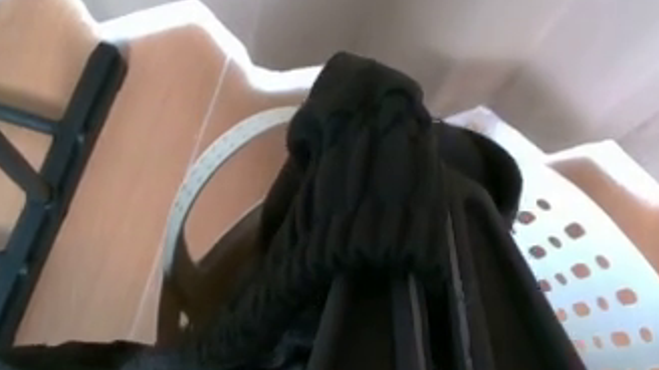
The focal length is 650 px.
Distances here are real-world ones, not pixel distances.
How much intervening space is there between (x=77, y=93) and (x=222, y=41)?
0.623 ft

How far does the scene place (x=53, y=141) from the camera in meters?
0.781

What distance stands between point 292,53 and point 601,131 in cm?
39.0

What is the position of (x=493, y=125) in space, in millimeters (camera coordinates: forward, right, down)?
(859, 217, -78)

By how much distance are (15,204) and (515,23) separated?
0.577 metres

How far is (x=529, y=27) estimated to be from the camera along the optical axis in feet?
2.096

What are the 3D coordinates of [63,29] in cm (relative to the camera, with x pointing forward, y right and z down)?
(83.4, -32.7, -19.1)

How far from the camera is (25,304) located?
71.4 centimetres

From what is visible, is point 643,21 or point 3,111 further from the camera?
point 3,111

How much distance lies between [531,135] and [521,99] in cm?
9.1

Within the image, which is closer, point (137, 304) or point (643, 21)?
point (643, 21)

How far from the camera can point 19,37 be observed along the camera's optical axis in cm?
82.3

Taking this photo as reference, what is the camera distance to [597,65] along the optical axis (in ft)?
2.193

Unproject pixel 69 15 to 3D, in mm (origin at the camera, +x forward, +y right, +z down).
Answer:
(841, -322, -210)

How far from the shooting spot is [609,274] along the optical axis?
54.2cm

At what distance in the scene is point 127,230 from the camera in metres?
0.762

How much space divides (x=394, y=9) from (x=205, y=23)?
28.2 cm

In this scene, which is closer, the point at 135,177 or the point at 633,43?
the point at 633,43

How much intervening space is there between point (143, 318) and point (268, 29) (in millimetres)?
355

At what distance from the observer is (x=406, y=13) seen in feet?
2.224

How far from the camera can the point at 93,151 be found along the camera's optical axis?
2.578 feet
